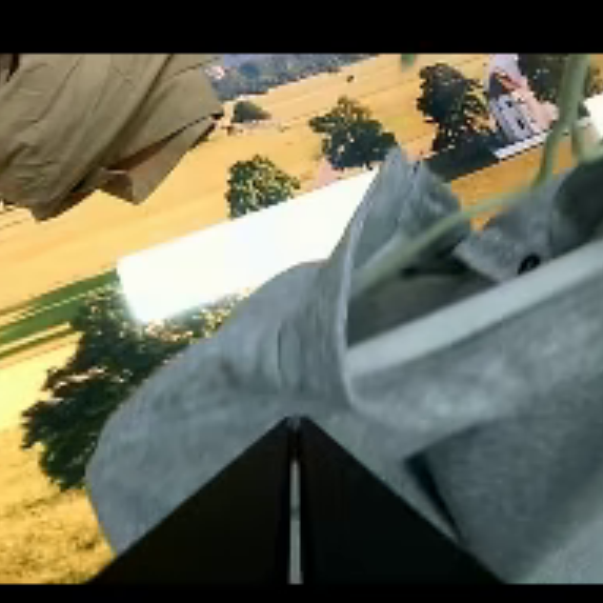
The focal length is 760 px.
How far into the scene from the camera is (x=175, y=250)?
653 millimetres

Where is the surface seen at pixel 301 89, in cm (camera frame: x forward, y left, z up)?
(72.9, 0.0, 20.1)

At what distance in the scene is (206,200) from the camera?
0.68 meters

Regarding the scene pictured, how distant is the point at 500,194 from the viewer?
68.2cm

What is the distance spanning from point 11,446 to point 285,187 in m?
0.32

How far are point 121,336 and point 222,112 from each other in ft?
0.77

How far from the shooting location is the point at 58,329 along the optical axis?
61.4 centimetres

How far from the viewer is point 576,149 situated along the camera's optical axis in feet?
2.45

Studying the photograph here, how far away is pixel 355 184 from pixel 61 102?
0.26 m

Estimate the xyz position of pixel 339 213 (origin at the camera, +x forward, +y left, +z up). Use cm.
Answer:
(68.9, -3.4, 8.0)

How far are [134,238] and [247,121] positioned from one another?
6.20 inches

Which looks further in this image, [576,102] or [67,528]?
[576,102]

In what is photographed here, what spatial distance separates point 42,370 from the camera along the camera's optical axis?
0.60 metres

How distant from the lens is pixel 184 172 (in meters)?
0.68

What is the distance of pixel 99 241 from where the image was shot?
0.65m

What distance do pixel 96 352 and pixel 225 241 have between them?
0.15m

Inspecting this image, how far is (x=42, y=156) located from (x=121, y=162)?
3.64 inches

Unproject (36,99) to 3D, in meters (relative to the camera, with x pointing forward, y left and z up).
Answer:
(0.610, 0.213, 0.163)

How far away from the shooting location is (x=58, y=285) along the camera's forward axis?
62.8 centimetres
